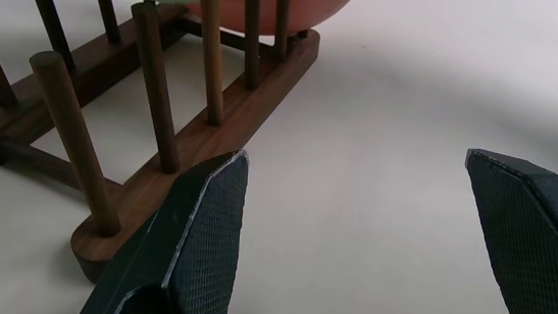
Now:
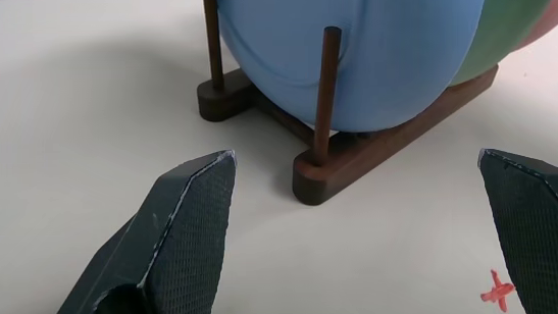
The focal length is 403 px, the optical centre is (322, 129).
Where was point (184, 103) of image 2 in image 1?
out of view
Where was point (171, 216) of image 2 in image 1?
on the gripper
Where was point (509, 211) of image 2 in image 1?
on the gripper
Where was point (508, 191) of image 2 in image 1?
on the gripper
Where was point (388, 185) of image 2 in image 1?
hidden
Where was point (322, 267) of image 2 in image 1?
out of view
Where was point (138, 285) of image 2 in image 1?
on the gripper
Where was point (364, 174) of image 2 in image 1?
hidden
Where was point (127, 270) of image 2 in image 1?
on the gripper
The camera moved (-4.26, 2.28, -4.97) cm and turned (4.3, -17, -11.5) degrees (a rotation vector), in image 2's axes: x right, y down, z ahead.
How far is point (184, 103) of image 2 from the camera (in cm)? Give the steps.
Same point in image 1: out of view, so can't triangulate
Depth ~ 27.5 cm
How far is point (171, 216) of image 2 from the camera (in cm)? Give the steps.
Same point in image 1: it moves with the camera, so can't triangulate
Depth ~ 6.5 cm
